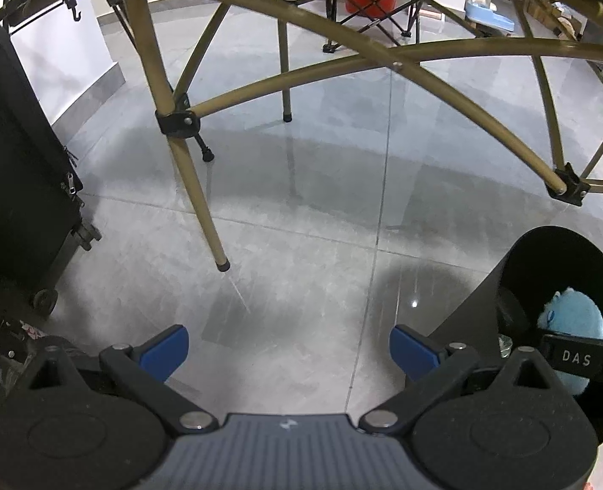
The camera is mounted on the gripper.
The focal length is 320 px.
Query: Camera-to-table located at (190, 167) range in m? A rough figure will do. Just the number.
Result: 0.33
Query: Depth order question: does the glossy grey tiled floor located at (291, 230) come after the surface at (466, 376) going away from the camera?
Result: yep
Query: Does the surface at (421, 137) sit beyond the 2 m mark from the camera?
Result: nope
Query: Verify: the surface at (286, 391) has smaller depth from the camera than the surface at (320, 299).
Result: yep
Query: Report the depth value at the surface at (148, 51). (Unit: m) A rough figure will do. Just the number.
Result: 0.20
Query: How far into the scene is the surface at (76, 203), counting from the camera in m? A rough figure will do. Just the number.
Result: 0.48
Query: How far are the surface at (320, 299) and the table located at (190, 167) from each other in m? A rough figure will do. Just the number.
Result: 0.28
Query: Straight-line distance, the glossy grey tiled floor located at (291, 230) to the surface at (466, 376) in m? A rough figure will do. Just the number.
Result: 0.50
